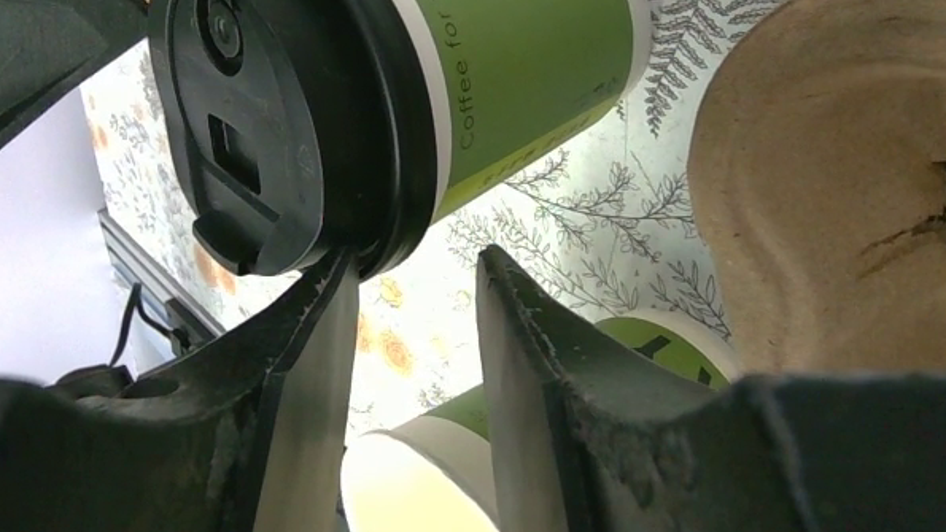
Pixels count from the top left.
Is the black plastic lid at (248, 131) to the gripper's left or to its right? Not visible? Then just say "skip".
left
